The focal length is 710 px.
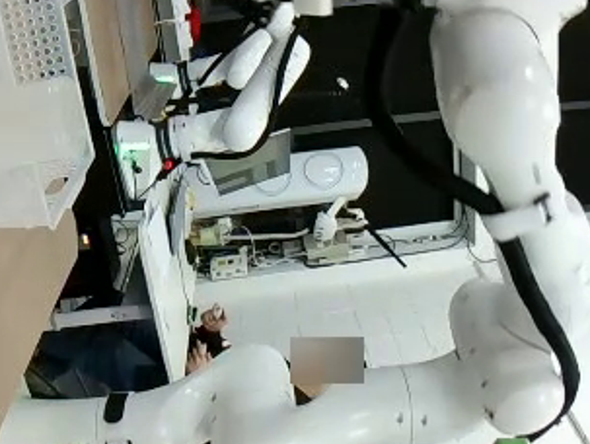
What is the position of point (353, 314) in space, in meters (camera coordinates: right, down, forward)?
(0.356, 0.561, 4.263)

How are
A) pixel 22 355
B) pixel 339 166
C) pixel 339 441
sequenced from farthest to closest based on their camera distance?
1. pixel 339 166
2. pixel 339 441
3. pixel 22 355

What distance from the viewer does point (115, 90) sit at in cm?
185.8

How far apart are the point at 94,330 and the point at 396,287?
248.5 cm

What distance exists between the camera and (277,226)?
4719 mm

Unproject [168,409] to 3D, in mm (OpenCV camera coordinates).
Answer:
(-155, 228, 830)

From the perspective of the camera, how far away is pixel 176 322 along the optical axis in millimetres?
2244

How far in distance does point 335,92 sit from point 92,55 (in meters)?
2.723

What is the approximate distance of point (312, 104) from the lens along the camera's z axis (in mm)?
4285

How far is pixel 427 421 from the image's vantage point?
797 millimetres

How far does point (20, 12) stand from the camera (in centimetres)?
62.6

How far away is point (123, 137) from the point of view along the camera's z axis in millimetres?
1867

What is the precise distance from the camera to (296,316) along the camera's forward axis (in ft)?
14.223

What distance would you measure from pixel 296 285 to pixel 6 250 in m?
4.010

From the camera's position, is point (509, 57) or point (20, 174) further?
point (20, 174)

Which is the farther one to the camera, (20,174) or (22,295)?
(22,295)

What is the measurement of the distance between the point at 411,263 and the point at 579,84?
65.26 inches

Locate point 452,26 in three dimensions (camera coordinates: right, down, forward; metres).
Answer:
(0.127, -0.159, 0.548)

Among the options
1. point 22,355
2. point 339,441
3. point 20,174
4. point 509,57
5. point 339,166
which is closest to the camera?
point 509,57

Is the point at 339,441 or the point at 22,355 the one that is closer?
the point at 22,355

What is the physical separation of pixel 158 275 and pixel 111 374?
20.19 inches

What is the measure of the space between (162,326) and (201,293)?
2.710m

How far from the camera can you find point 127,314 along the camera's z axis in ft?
6.550
